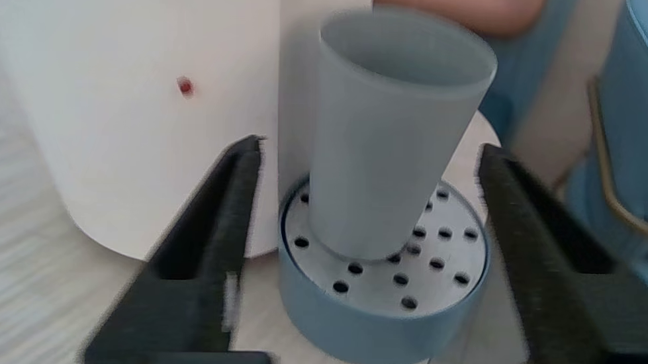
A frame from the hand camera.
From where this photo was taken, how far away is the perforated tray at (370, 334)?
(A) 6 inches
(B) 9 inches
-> (B) 9 inches
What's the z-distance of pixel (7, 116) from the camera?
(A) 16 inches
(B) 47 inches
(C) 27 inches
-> (A) 16 inches
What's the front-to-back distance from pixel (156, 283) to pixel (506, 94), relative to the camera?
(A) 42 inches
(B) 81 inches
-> (A) 42 inches
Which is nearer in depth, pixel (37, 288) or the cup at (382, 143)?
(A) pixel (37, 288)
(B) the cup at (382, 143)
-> (B) the cup at (382, 143)
